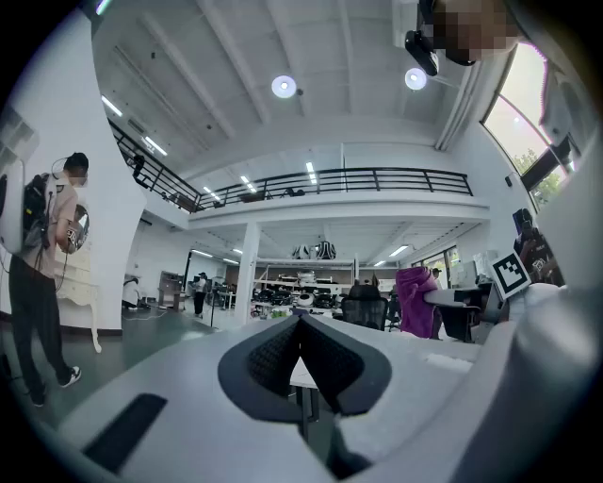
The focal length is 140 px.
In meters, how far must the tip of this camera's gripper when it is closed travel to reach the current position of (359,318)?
1.617

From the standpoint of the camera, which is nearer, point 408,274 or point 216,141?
point 408,274

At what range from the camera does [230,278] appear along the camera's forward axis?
6079 millimetres

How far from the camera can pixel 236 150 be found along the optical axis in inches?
175.07

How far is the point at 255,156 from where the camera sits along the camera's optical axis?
4.134m

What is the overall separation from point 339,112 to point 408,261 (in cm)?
584.4

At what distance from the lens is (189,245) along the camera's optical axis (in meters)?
4.873

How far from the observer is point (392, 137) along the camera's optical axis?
9.990ft

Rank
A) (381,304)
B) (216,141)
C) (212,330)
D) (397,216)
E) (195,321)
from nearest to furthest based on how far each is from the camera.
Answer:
1. (381,304)
2. (397,216)
3. (212,330)
4. (195,321)
5. (216,141)

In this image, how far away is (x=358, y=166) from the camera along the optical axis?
320.7cm

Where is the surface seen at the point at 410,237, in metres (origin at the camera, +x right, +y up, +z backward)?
(3.229, 0.169, -3.541)

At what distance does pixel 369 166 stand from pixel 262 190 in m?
2.838

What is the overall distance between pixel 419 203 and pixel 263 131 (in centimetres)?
527.4

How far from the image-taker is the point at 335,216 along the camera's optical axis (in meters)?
2.545

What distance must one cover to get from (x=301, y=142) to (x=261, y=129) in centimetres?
189.8

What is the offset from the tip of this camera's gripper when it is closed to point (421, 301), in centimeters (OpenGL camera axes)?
(21.6, -5.4, -9.3)

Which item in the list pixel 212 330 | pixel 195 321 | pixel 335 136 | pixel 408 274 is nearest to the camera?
pixel 408 274

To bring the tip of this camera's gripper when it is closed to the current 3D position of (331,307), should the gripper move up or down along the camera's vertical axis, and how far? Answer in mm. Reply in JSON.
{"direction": "down", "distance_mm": 1083}

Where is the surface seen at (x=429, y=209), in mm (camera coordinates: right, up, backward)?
(2425, 621, -2087)

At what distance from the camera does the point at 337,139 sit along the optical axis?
3.497 metres

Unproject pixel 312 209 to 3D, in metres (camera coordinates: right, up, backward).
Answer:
(0.249, 0.643, -2.708)

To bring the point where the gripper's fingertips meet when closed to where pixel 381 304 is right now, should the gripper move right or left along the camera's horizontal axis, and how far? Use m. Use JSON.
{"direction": "right", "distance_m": 0.877}

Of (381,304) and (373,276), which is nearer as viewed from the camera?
(381,304)

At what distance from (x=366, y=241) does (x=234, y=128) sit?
6335 millimetres

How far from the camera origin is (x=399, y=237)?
3325 mm

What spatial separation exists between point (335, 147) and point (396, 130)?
2325 mm
